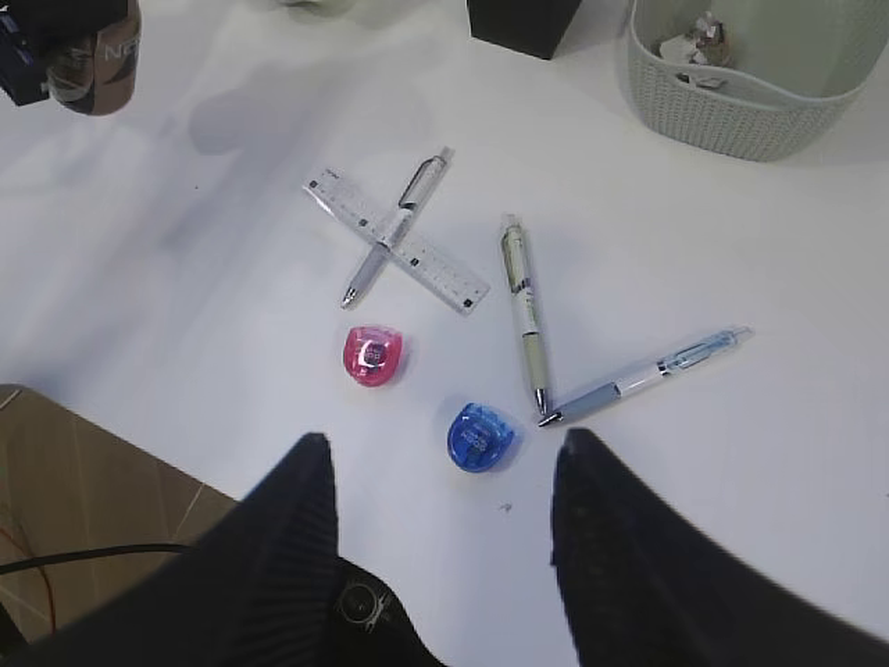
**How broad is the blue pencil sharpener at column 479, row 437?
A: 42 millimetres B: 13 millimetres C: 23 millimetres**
A

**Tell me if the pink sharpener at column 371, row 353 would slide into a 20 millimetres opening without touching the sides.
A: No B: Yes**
A

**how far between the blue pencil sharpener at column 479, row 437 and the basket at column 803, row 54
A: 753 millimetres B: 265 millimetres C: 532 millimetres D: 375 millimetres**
D

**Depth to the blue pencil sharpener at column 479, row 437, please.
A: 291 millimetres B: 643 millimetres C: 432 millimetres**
C

